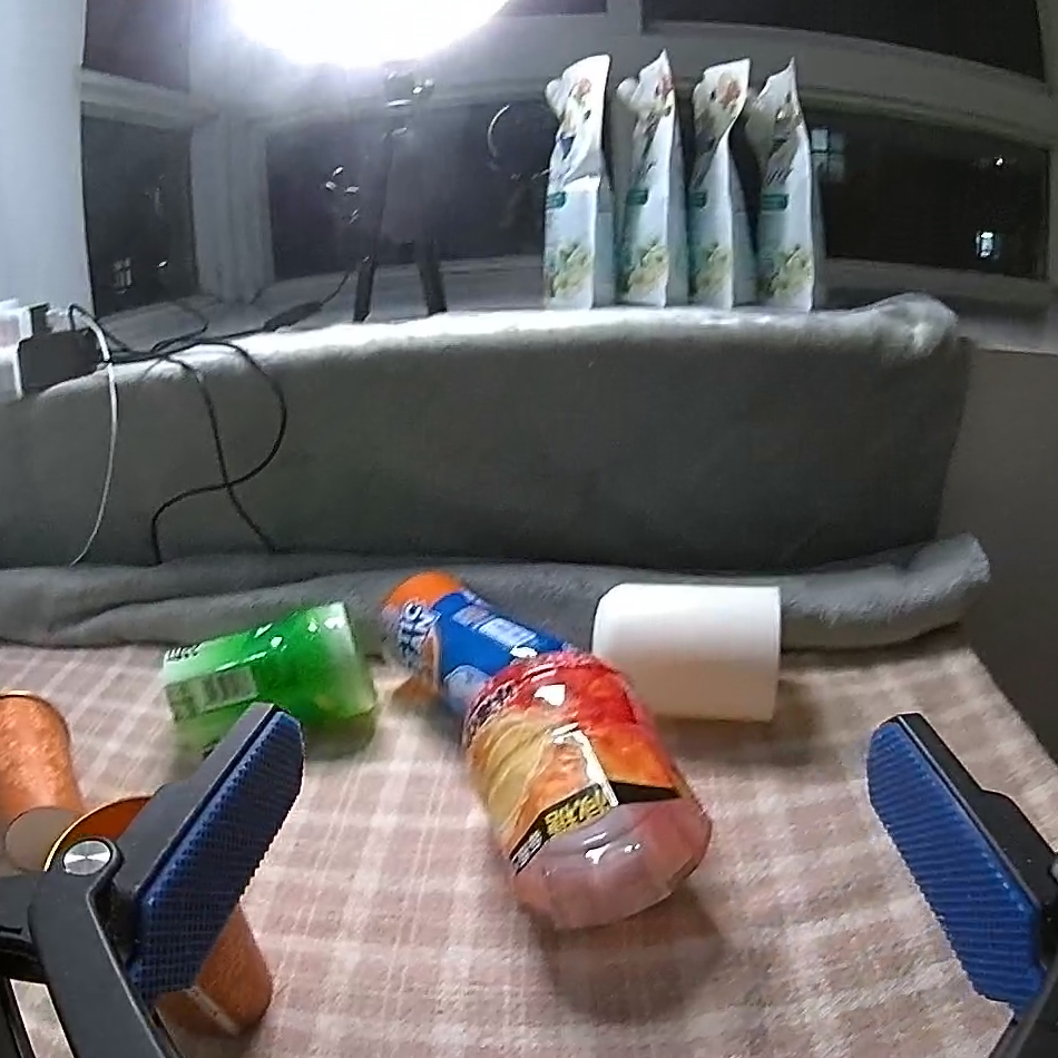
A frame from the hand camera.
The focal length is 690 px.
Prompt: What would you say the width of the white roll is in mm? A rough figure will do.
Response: Approx. 97 mm.

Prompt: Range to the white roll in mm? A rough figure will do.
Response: Approx. 348 mm.

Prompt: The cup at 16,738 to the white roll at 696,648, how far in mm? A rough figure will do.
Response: Approx. 373 mm.

